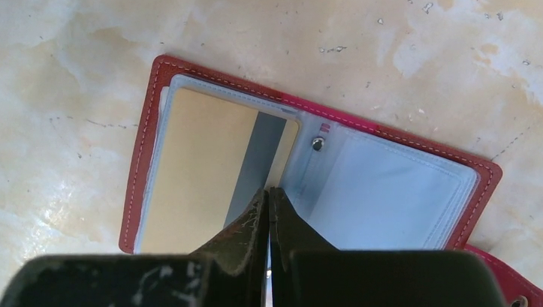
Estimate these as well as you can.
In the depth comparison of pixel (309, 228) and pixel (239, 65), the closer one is pixel (309, 228).
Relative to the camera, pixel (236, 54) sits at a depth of 14.0 cm.
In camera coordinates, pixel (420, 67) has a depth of 13.3 cm.
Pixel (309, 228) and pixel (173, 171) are 8.4 cm apart.
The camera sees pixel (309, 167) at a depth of 14.8 cm.
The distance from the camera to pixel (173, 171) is 15.4 cm.
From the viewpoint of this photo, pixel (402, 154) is 14.2 cm away.
